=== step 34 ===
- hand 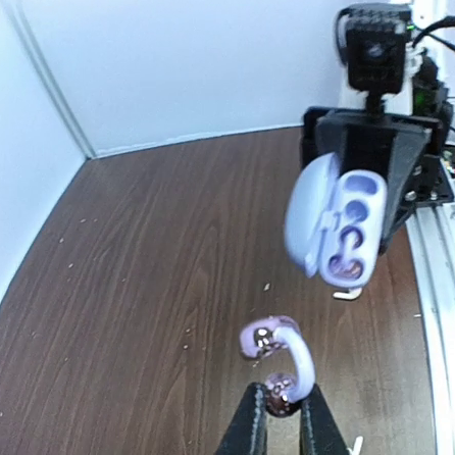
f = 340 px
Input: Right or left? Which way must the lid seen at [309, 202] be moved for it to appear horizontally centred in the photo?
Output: Left.
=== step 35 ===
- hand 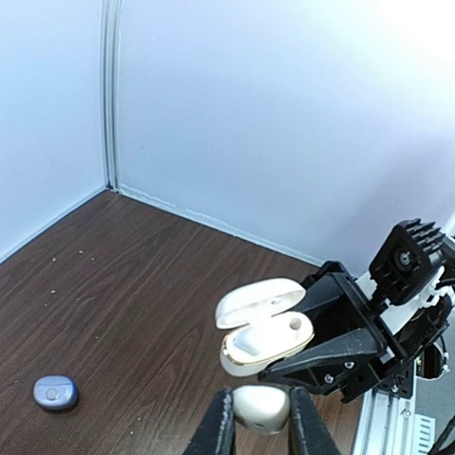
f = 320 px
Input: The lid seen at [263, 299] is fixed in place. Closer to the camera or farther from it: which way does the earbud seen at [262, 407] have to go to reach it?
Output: Farther.
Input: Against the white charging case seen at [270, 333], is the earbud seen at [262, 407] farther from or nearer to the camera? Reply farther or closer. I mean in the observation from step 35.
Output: Closer.
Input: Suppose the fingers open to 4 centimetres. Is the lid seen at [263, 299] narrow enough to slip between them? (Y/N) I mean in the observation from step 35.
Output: Y.
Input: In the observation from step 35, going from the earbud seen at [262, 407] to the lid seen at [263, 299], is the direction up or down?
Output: Up.
